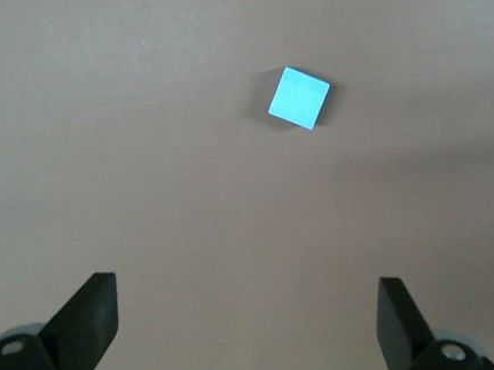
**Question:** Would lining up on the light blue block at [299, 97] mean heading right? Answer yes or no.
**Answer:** Yes

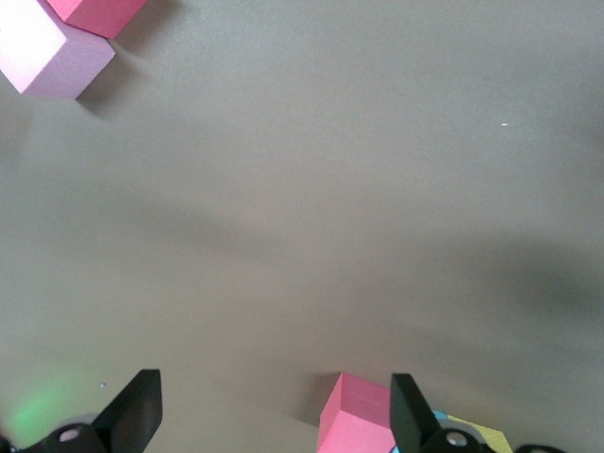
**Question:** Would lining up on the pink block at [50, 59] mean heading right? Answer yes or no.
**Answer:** No

